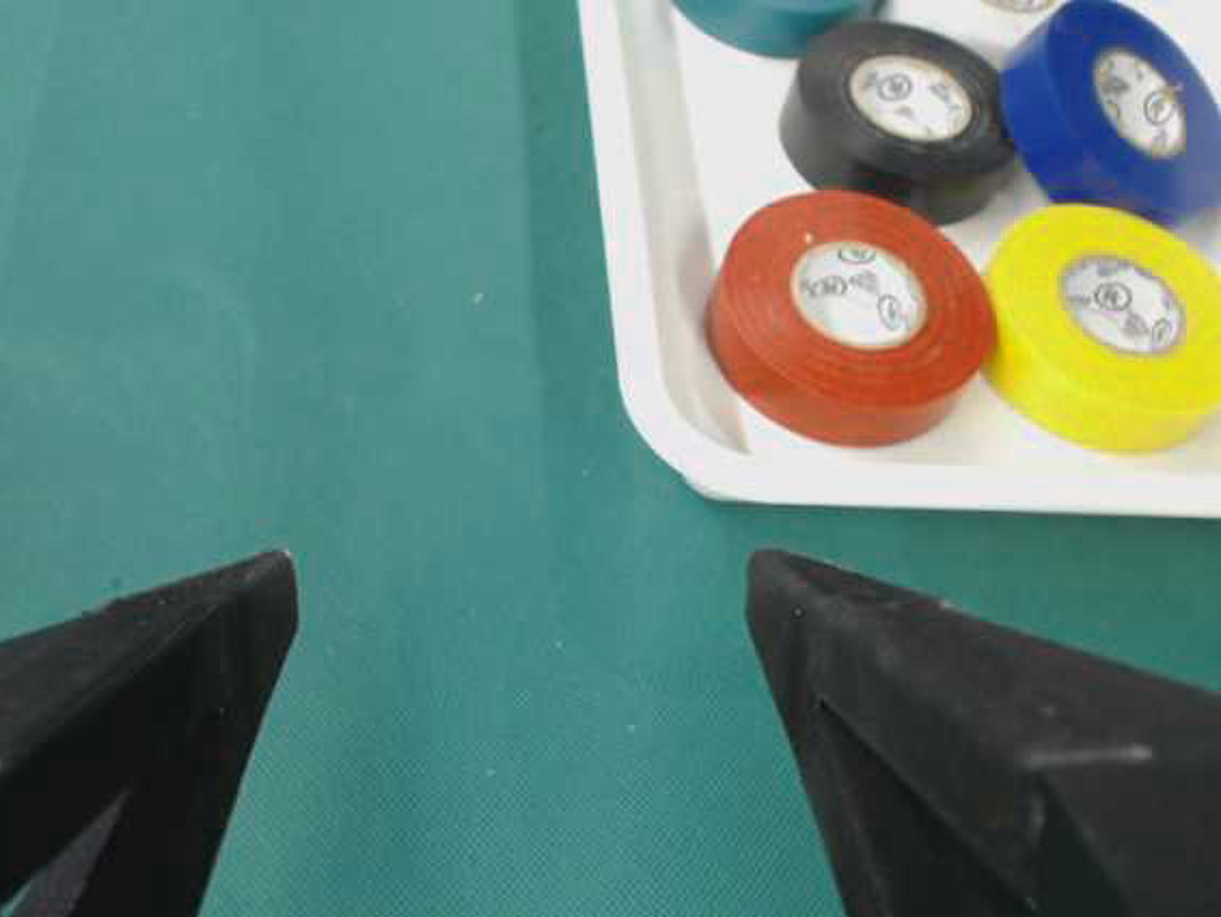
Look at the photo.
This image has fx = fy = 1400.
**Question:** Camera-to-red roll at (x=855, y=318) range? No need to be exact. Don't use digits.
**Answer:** Three hundred sixty-nine millimetres

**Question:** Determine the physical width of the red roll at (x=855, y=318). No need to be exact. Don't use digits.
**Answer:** Seventy millimetres

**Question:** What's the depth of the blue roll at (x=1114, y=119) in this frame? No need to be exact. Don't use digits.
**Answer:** Four hundred eleven millimetres

